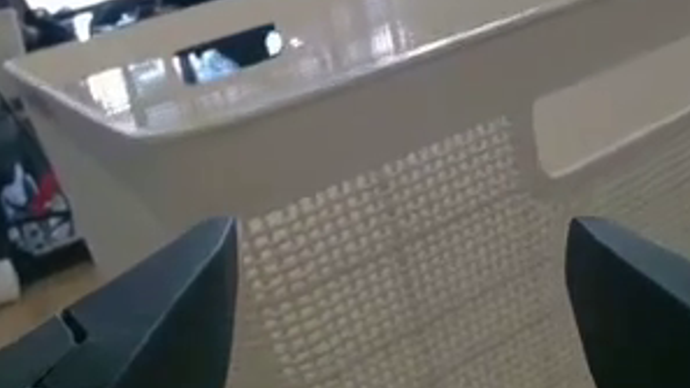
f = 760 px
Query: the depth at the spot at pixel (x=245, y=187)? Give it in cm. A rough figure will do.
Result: 17
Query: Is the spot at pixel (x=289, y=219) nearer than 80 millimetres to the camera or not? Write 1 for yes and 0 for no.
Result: 0
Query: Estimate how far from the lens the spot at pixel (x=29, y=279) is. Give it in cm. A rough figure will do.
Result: 70
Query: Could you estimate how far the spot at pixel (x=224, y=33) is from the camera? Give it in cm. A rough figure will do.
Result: 49
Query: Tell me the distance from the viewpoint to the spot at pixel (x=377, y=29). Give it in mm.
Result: 548
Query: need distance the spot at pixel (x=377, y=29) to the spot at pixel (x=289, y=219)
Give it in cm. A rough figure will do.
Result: 39
